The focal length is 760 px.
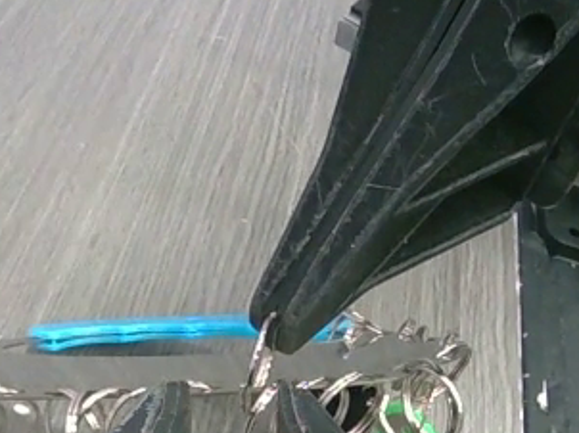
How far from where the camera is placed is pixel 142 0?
44.7 centimetres

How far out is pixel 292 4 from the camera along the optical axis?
48.3 centimetres

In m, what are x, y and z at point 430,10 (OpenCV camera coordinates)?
(0.027, -0.040, 0.154)

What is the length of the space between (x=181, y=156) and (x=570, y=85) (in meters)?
0.224

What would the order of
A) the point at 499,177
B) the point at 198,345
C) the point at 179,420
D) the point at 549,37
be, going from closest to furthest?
the point at 179,420
the point at 549,37
the point at 499,177
the point at 198,345

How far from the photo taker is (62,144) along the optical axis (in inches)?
13.77

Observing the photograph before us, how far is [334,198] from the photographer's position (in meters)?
0.160

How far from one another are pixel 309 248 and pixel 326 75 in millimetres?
293

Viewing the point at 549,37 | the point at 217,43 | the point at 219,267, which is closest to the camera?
the point at 549,37

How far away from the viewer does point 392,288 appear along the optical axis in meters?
0.339

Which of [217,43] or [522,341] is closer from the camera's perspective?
[522,341]

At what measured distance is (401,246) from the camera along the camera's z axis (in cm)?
18.5

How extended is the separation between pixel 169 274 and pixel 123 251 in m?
0.022

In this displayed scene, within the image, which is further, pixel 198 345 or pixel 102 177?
pixel 102 177

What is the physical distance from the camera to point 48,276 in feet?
0.971

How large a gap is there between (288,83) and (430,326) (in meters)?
0.167

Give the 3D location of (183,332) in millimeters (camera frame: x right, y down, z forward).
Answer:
(-40, 43, 276)

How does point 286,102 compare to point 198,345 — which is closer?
point 198,345

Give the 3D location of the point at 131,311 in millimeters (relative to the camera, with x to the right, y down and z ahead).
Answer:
(-63, 38, 294)

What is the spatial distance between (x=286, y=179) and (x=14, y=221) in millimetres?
130

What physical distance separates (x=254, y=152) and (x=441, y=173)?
21.3cm

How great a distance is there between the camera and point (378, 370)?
18.6 cm

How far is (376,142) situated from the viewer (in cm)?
15.7
